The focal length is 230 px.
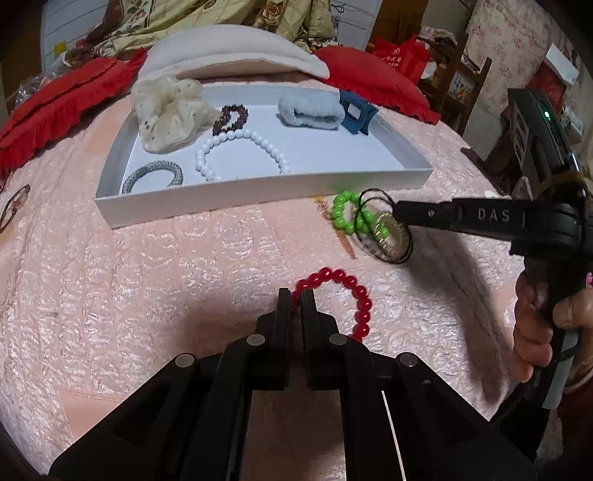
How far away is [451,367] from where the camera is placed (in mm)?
126

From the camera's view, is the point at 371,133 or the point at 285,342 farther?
the point at 371,133

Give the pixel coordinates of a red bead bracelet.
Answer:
(354, 289)

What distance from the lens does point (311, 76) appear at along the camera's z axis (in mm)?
395

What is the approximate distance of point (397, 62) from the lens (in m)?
0.82

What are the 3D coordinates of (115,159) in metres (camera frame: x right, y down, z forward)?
(-0.163, -0.076, 0.152)

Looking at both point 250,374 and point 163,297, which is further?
point 163,297

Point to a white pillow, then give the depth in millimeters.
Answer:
(230, 56), 299 millimeters

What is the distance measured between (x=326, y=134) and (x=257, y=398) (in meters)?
0.29

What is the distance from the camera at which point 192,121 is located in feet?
0.64

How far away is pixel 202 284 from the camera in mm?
133

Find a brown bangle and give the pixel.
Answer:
[15,207]

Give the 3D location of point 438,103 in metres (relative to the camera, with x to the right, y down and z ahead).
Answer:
(0.741, -0.710, 0.831)

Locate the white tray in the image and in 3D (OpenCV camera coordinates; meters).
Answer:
(259, 192), at (-0.025, -0.037, 0.168)

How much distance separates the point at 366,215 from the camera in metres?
0.19

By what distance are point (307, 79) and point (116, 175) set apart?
1.367 feet

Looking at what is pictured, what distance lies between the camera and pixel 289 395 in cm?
10.5

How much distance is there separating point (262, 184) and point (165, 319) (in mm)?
113

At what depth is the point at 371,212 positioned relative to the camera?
0.20 m

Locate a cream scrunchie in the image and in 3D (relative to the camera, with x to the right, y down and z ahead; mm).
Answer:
[167, 111], at (-135, -140, 187)

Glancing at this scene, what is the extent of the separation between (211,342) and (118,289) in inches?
2.87

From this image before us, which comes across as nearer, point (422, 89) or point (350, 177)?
point (350, 177)
